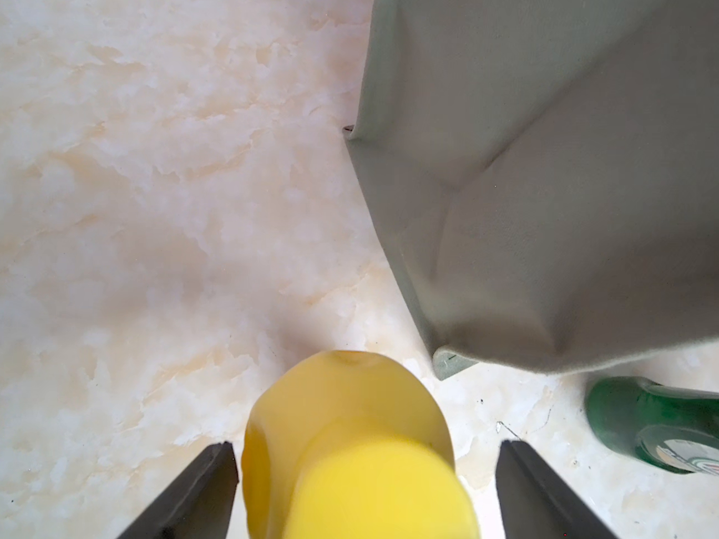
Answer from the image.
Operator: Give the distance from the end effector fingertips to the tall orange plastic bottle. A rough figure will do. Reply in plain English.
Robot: Around 50 mm, I'd say.
